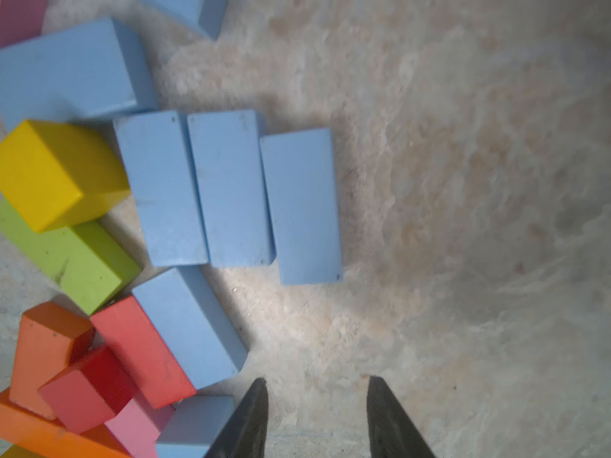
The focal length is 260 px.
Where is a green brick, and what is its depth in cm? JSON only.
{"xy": [77, 255], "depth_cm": 12.5}
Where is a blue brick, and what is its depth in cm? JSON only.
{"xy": [299, 153], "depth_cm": 10.8}
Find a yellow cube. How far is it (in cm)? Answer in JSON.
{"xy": [54, 169], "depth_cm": 10.0}
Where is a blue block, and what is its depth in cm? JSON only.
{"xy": [70, 75], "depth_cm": 10.5}
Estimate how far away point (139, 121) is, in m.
0.108
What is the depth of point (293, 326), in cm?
14.4
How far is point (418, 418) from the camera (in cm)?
15.4
